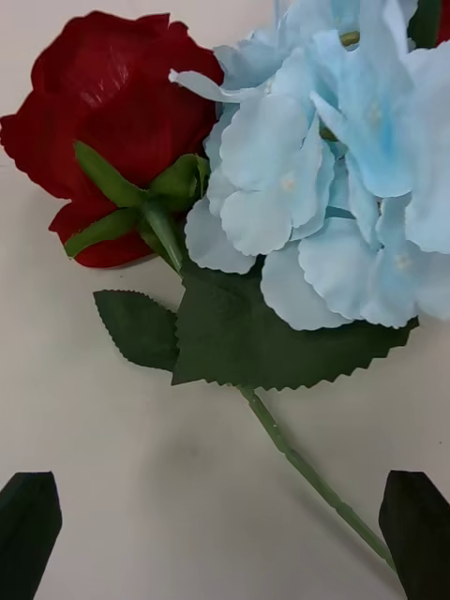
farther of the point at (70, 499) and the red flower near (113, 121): point at (70, 499)
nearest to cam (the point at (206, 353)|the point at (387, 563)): point at (206, 353)
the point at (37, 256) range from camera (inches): 6.8
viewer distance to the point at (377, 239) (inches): 4.1
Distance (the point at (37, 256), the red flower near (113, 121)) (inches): 3.2
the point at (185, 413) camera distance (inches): 6.7
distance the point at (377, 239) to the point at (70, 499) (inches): 6.3
